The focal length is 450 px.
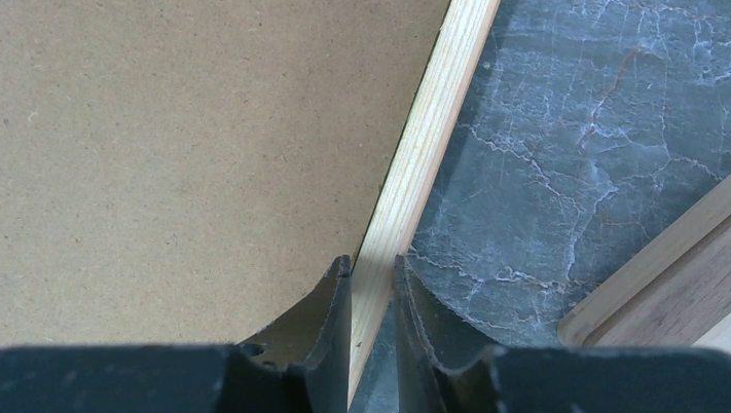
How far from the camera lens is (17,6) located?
162 millimetres

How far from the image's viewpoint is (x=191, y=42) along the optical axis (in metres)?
0.16

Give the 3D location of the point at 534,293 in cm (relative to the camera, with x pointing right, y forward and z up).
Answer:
(6.5, 16.8, -3.3)

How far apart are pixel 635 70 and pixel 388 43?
0.306ft

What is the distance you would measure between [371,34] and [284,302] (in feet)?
0.34

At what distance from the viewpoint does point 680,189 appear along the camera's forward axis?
0.537 ft

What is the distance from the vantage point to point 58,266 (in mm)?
167

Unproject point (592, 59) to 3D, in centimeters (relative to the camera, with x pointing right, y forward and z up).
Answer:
(8.5, 16.3, 5.5)

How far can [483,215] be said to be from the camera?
168 mm

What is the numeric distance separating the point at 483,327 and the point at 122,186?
14.5 cm

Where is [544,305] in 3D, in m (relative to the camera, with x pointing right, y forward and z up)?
(0.069, 0.168, -0.038)

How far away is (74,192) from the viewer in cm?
16.5

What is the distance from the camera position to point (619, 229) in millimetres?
165

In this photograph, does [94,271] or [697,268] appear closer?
[697,268]

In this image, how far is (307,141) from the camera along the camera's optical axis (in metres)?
0.16

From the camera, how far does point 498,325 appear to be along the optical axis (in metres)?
0.17

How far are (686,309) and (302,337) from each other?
0.433 feet

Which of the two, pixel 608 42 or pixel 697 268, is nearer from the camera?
pixel 697 268

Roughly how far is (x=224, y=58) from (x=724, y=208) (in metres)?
0.18

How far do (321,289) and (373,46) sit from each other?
9.3 centimetres
